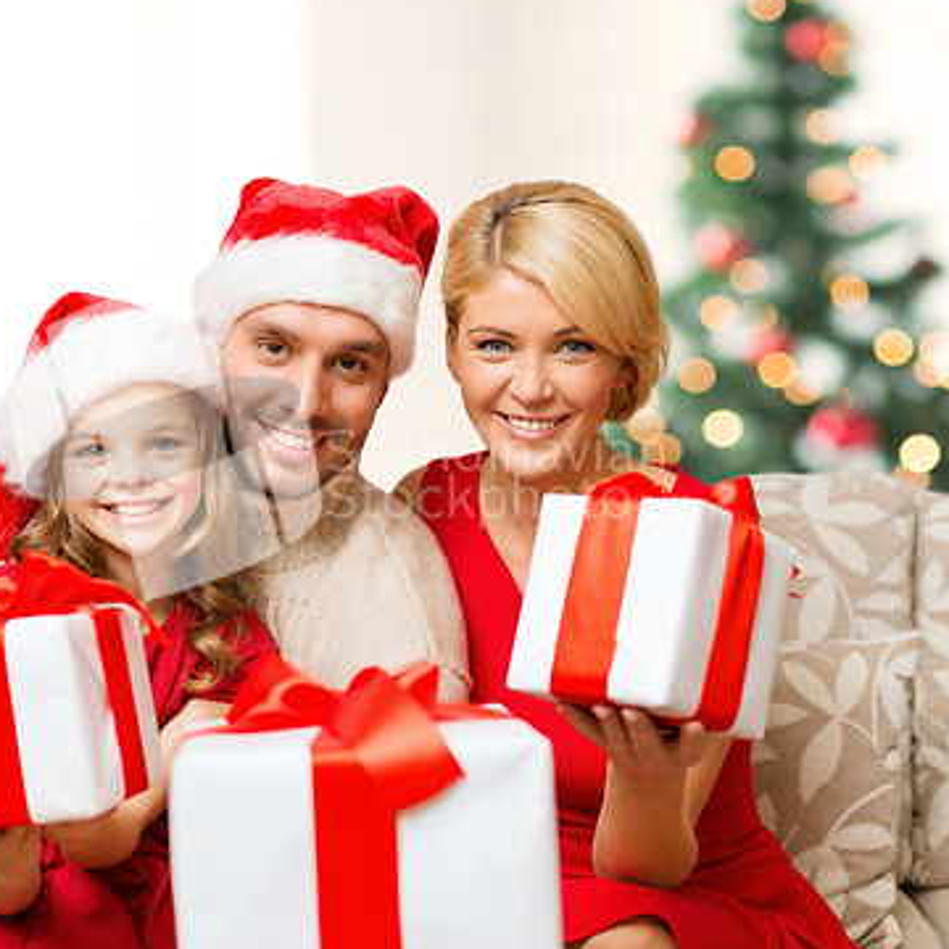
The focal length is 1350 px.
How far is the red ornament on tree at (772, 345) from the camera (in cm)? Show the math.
Edge pixels: (747, 357), (792, 339)
Real size ≈ 11.7 cm
Size in pixels = √((792 − 747)² + (357 − 339)²) = 48 px
Distance from the camera = focal length × real size ÷ size in pixels = 1350 × 11.7 ÷ 48 = 329.1 cm
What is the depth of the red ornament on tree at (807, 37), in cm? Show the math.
Edge pixels: (806, 18), (806, 61)
Real size ≈ 10.5 cm
Size in pixels = 61 − 18 = 43 px
Distance from the camera = focal length × real size ÷ size in pixels = 1350 × 10.5 ÷ 43 = 329.7 cm
